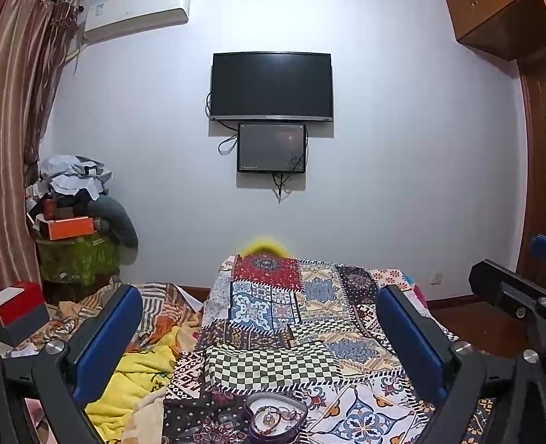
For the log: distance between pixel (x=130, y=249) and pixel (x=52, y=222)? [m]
Approx. 0.63 m
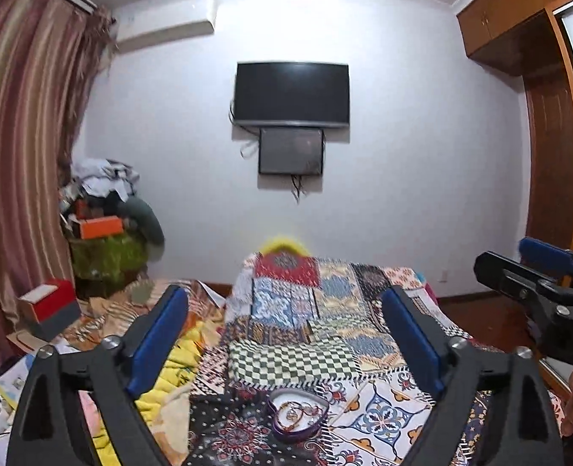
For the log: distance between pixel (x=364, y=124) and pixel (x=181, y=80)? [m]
Approx. 1.31 m
